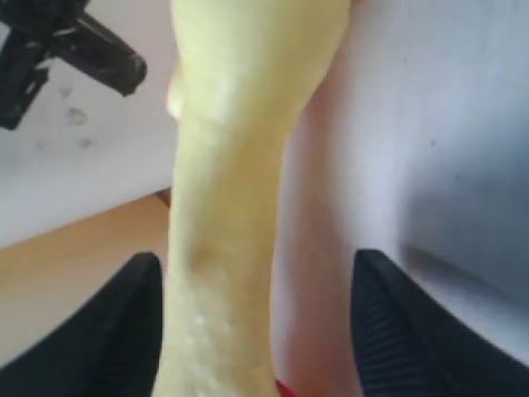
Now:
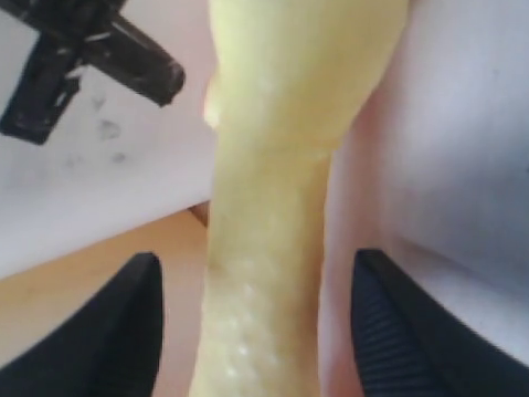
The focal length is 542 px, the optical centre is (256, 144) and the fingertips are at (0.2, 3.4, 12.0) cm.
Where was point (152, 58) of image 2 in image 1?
[116, 51]
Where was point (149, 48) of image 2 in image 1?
[112, 42]
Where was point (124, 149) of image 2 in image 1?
[90, 135]
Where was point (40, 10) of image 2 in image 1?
[11, 7]
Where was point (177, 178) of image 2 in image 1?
[141, 163]
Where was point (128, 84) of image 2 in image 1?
[93, 75]
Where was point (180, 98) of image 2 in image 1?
[142, 89]
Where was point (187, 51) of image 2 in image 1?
[148, 45]
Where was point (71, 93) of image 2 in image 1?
[40, 83]
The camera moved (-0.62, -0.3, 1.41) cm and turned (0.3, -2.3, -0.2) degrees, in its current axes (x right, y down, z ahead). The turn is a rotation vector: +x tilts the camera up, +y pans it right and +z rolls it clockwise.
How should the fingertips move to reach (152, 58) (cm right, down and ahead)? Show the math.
Same point in image 1: (116, 51)
Lens distortion: small
Corrected for the turn = (116, 51) rotated by (-0.3, 2.3, 0.2) degrees = (139, 54)
Disparity in x = 139 - 152 = -13 px
Pixels from centre = 139 - 256 = -117 px
Depth = (focal length · move right - pixels from centre · move ahead) / disparity = (542 · (-0.62) - (-117) · 1.41) / (-13) = (-336.04 - (-164.97)) / (-13) = -171.07 / (-13) = 13.2 cm
Right of the camera = (x - centre x) · depth / focal length = (152 - 256) · 13.2 / 542 = -2.5 cm
Down from the camera = (y - centre y) · depth / focal length = (58 - 144) · 13.2 / 542 = -2.1 cm
Offset = (right, down, depth) - fingertips = (-2.5, -2.1, 13.2) - (0.2, 3.4, 12.0) = (-2.7, -5.5, 1.2) cm
Between the fingers? no
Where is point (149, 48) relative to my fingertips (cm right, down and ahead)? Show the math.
Same point in image 1: (112, 42)
Lens distortion: small, but there's too little parallax to triangulate reliably
Depth by eye ≈ 12.7 cm
Right of the camera = (x - centre x) · depth / focal length = (149 - 256) · 12.7 / 542 = -2.5 cm
Down from the camera = (y - centre y) · depth / focal length = (48 - 144) · 12.7 / 542 = -2.2 cm
Offset = (right, down, depth) - fingertips = (-2.5, -2.2, 12.7) - (0.2, 3.4, 12.0) = (-2.7, -5.6, 0.7) cm
Between the fingers? no
